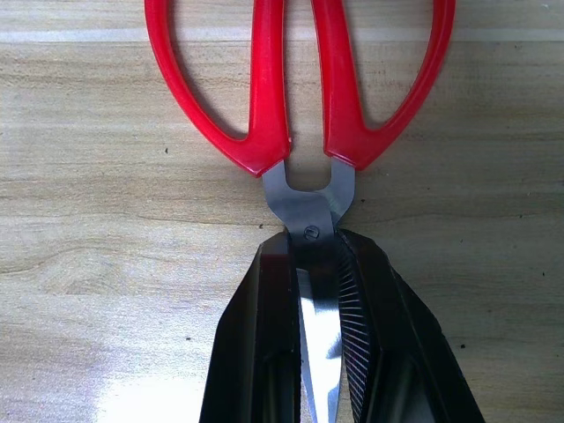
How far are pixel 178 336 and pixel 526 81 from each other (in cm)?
13.4

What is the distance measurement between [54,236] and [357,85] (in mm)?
107

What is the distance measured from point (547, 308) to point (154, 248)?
0.119 metres

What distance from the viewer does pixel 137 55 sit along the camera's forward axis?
112 mm

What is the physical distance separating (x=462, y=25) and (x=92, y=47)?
0.118 metres

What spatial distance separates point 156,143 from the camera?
0.361 ft

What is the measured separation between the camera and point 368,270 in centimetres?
7.4

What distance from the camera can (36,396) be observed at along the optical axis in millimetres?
106

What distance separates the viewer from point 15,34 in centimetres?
11.3

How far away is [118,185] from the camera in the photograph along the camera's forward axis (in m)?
0.110

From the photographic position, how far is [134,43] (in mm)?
112

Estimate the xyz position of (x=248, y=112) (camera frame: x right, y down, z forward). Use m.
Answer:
(-0.010, -0.032, 0.109)

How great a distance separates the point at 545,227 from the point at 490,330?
35 mm

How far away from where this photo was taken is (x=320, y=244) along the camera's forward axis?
3.78 inches

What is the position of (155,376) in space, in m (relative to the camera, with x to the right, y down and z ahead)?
(-0.038, 0.049, 0.106)

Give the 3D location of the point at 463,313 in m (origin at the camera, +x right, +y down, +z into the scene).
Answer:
(0.054, 0.029, 0.103)

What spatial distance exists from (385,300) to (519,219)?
0.215ft

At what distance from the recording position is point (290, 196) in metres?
0.101
